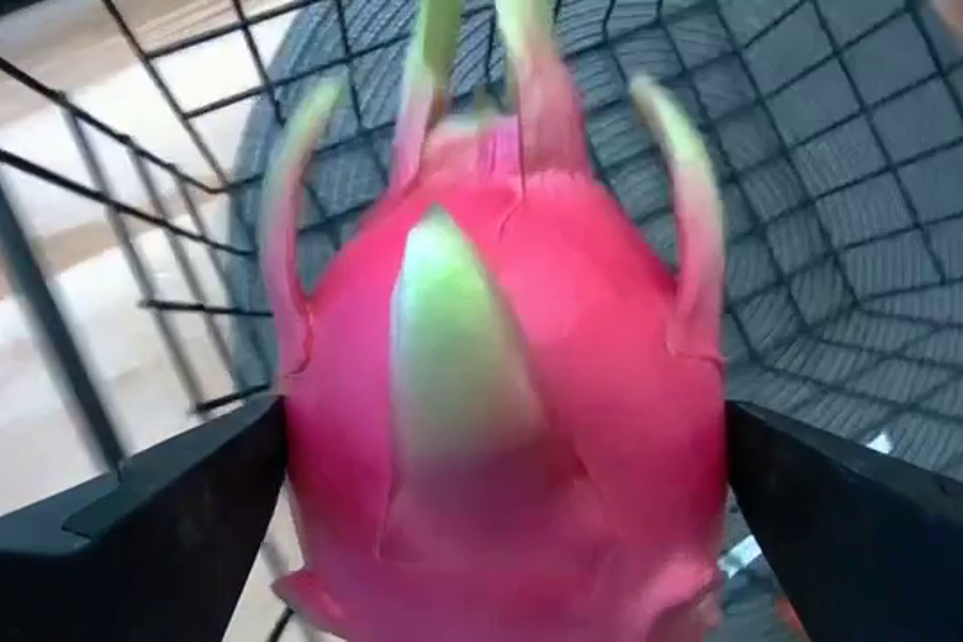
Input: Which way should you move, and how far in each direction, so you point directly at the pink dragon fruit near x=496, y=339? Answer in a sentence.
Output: To point right at the pink dragon fruit near x=496, y=339, I need to shift 0.6 cm left and 2.8 cm up.
